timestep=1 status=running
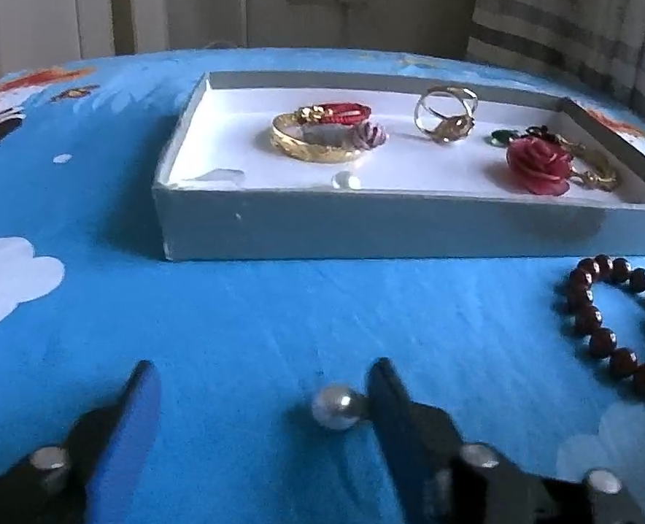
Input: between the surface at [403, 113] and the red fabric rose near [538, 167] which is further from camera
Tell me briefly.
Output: The surface at [403, 113] is further.
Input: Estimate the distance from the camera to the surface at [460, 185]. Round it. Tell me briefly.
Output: 9 in from the camera.
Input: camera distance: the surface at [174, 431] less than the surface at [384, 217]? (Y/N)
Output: Y
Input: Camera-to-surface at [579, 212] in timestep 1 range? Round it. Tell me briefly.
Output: It's roughly 7 in from the lens.
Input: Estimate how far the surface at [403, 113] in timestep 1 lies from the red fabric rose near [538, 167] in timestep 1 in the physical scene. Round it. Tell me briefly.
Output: 5 in
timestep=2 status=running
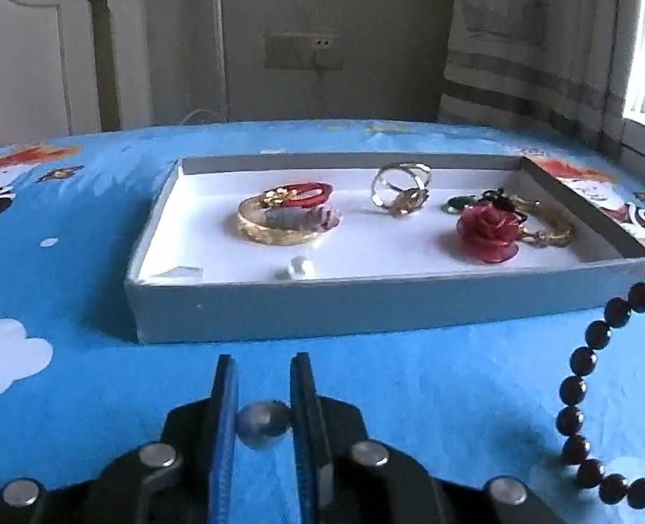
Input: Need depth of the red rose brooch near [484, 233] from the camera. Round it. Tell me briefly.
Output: Its depth is about 10 in.
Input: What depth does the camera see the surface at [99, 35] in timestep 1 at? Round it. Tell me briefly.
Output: Depth: 32 in.
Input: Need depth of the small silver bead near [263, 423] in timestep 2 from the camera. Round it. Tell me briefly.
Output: The depth is 4 in.
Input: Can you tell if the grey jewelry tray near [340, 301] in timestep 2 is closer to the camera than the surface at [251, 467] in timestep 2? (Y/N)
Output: N
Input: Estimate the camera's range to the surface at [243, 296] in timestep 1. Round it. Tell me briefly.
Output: Its depth is about 6 in.
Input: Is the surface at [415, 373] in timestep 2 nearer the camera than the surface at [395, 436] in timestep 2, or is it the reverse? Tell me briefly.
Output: Closer: the surface at [395, 436] in timestep 2
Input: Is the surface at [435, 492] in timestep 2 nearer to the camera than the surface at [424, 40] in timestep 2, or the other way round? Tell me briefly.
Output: The surface at [435, 492] in timestep 2 is closer.
